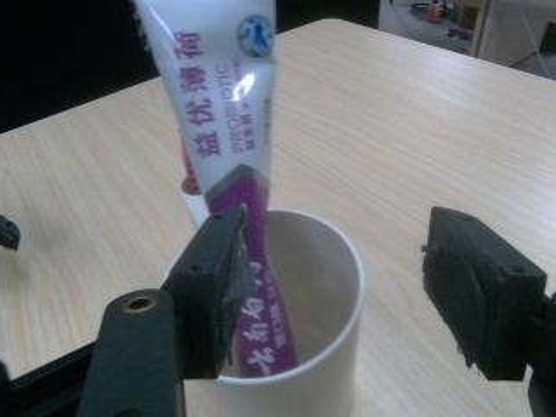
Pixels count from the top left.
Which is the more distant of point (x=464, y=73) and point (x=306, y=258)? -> point (x=464, y=73)
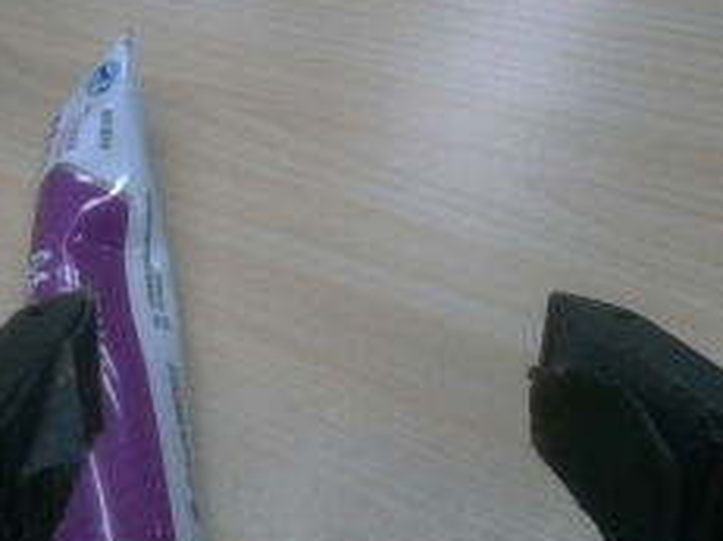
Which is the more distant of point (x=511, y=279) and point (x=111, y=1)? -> point (x=111, y=1)
